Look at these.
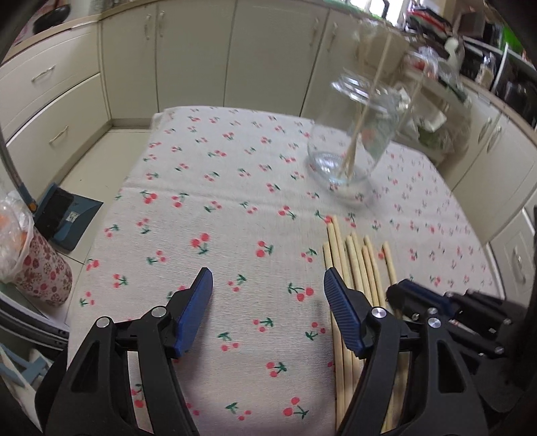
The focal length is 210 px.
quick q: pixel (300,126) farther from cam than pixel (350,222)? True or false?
True

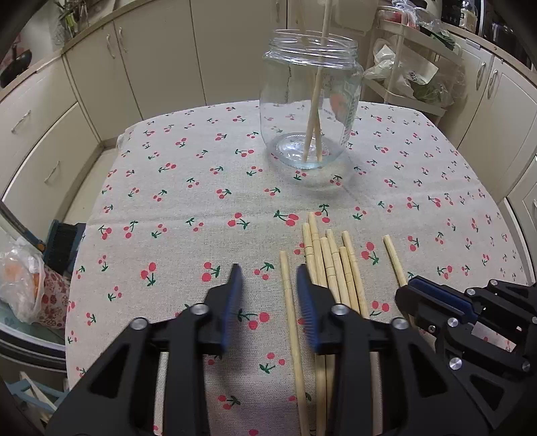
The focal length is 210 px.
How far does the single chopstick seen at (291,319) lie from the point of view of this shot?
Approximately 0.113m

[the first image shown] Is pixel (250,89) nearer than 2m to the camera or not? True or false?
True

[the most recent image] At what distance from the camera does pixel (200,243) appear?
Approximately 0.143m

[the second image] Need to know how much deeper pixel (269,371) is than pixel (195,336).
Approximately 0.032m

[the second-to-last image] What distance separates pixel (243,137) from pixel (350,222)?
Approximately 0.162m

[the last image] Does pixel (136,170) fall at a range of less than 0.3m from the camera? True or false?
True

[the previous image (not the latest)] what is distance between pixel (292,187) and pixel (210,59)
Approximately 0.879m

